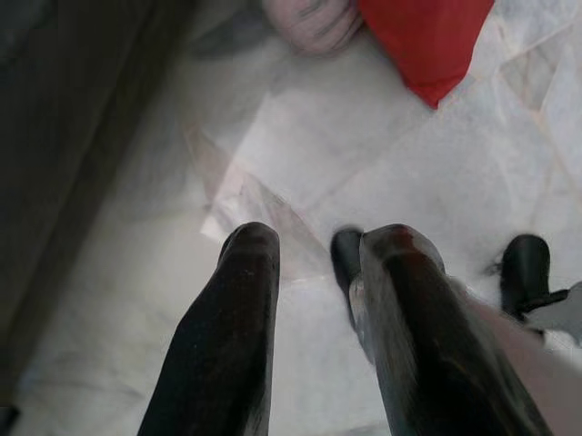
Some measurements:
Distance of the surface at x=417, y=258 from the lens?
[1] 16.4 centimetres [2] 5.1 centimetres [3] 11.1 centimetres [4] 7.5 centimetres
4
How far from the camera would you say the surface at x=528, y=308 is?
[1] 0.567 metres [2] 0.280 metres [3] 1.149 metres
1
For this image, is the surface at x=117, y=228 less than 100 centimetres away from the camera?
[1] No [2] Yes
2
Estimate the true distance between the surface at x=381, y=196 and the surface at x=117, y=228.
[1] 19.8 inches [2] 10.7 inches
1
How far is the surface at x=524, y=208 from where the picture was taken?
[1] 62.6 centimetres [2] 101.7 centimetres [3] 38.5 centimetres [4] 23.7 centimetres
1
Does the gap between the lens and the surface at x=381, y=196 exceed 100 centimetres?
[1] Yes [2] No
2
